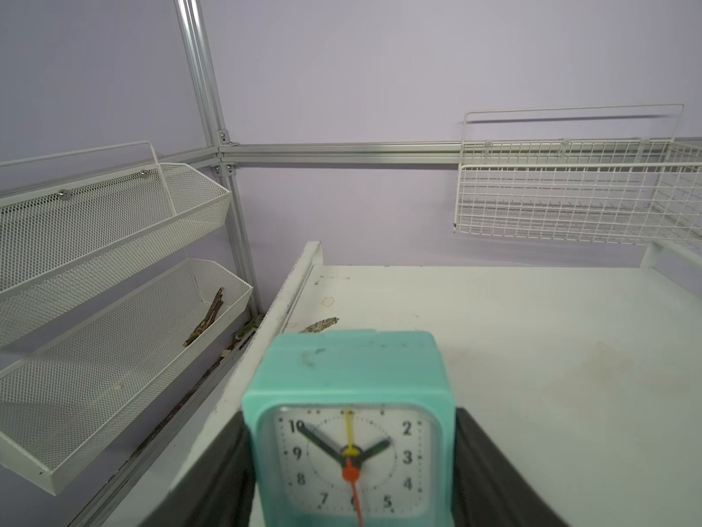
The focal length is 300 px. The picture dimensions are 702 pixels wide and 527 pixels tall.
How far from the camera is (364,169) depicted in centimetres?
55.6

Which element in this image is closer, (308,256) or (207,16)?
(308,256)

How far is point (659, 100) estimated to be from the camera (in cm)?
38.2

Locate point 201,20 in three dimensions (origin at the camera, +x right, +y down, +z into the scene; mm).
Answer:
(-274, -415, 528)

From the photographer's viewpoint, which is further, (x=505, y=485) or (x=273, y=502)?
(x=273, y=502)

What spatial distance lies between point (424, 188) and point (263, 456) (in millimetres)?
510

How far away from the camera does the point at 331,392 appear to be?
78 millimetres

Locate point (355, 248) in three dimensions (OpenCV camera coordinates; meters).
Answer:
(0.010, -0.031, 0.637)

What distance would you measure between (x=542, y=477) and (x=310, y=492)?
0.321ft

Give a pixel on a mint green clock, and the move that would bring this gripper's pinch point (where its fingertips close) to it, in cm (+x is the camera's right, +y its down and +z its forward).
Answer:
[349,373], offset (0.0, -2.0, -1.4)

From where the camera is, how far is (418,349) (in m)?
0.09

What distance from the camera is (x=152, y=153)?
49.7 centimetres

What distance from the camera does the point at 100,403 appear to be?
0.43m

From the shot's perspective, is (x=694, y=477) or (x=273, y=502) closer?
(x=273, y=502)

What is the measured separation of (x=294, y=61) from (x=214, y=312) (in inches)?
17.50

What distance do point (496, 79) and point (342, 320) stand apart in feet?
1.38

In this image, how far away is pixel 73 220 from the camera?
0.39 m

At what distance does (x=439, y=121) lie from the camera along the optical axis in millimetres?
475
